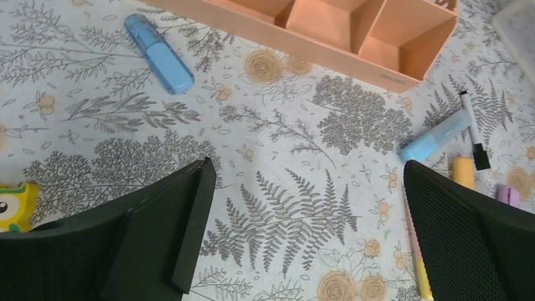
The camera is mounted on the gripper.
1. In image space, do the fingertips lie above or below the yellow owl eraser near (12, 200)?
above
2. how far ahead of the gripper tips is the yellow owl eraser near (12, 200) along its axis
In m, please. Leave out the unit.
0.025
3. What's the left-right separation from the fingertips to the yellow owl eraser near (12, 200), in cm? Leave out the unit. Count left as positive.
21.5
